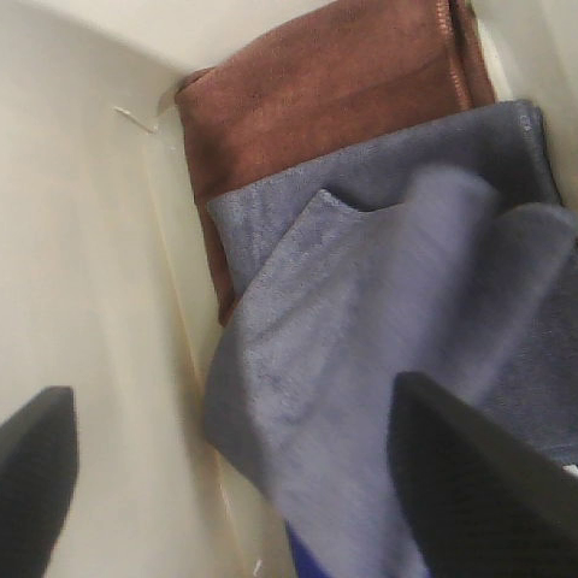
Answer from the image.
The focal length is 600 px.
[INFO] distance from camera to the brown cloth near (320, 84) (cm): 33.7
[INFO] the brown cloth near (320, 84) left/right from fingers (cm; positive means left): -5.9
